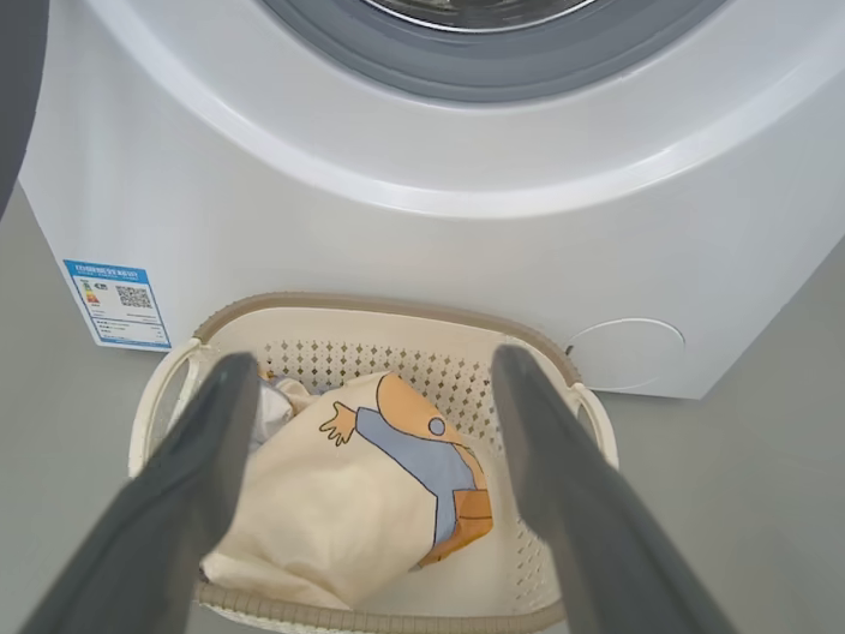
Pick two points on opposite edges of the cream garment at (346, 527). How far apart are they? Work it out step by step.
True size: about 12.0 cm
Endpoints: (289, 421), (379, 589)
Apparent size = sqrt((379 - 289)^2 + (589 - 421)^2) = 191 px
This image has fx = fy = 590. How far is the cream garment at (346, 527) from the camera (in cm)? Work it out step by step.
Distance from the camera = focal length * true size / apparent size = 590 * 12.0 / 191 = 37.1 cm
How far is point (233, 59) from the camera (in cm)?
33.8
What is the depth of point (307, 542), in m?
0.355
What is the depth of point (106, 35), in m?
0.314
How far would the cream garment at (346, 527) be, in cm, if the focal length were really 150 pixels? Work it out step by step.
Distance from the camera = focal length * true size / apparent size = 150 * 12.0 / 191 = 9.4 cm
